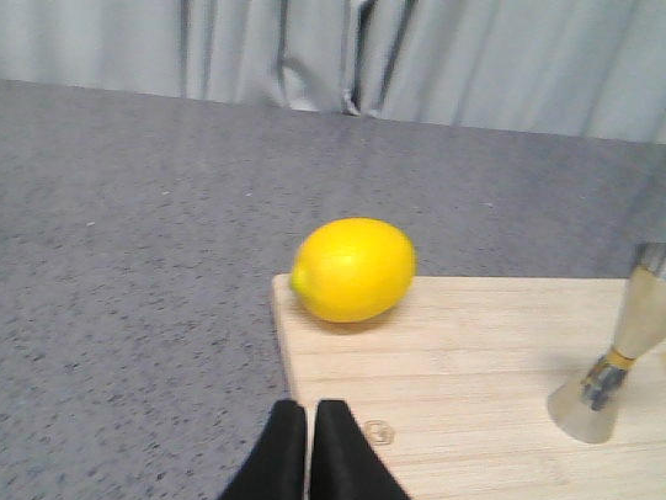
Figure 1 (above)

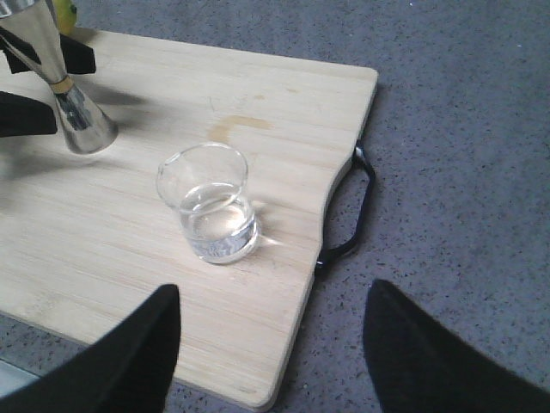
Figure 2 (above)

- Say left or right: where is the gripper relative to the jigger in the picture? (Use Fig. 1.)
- Left.
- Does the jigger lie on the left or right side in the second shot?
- Left.
